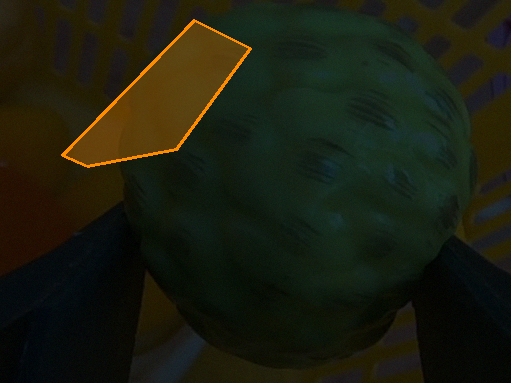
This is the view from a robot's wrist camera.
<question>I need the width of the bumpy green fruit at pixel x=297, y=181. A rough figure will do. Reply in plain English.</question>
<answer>To grasp the bumpy green fruit at pixel x=297, y=181, the gripper must open about 0.07 m.</answer>
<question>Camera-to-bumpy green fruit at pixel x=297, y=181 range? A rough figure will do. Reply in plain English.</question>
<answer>From where the picture was taken, the bumpy green fruit at pixel x=297, y=181 is about 0.10 m away.</answer>
